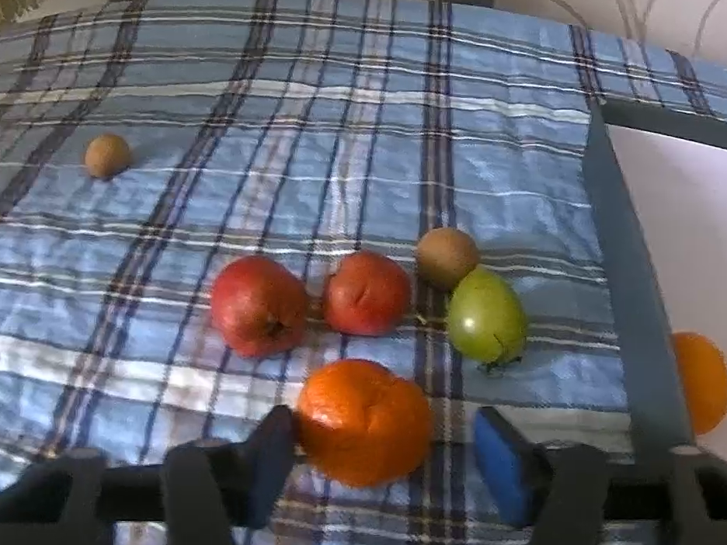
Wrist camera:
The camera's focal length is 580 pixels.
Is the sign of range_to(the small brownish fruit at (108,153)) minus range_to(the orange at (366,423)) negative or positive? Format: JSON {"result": "positive"}
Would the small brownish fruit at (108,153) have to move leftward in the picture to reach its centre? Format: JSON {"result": "no"}
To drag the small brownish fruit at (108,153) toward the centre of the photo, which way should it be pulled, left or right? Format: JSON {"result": "right"}
